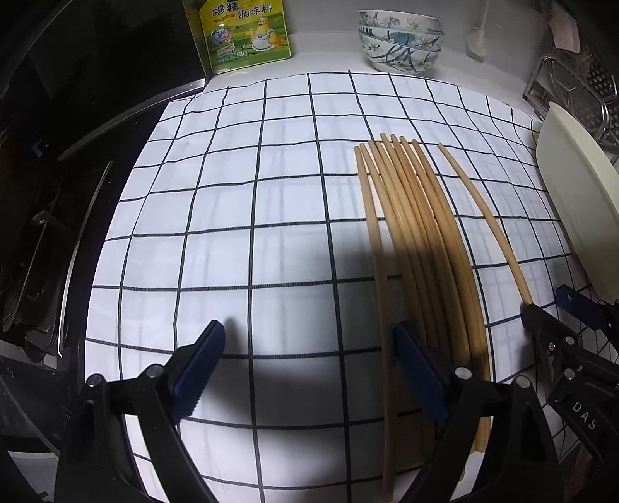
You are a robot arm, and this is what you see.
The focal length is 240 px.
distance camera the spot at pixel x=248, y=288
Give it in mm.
132 mm.

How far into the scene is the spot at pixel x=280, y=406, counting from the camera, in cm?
11 cm.

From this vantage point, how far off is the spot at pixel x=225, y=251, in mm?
141 mm.

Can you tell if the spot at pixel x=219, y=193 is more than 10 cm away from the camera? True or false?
True.

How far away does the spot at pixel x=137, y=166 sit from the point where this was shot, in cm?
17 cm.

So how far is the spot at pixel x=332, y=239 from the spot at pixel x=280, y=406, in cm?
10 cm.

